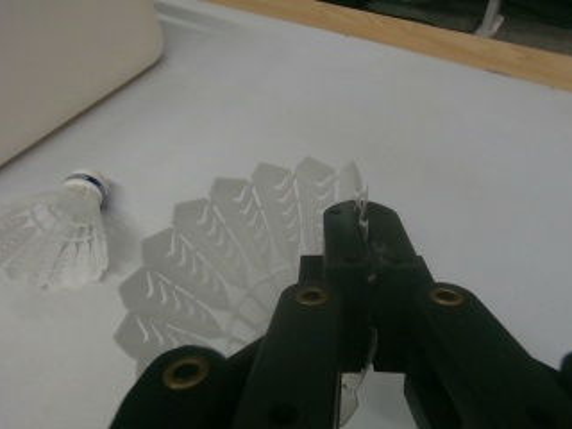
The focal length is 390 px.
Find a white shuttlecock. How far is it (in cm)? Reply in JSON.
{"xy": [43, 240], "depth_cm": 23.5}
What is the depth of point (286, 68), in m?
0.37
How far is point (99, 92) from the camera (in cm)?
32.9
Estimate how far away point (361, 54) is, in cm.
37.8
